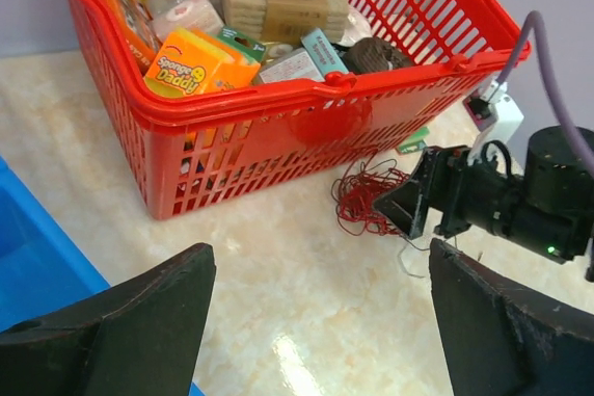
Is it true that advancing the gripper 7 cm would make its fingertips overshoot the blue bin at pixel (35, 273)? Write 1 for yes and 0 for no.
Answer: 0
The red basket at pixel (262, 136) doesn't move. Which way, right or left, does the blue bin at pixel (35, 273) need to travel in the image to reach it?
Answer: Right.
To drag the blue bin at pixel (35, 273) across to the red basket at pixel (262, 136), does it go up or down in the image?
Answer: Up.
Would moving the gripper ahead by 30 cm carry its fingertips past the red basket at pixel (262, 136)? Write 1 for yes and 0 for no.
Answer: 1
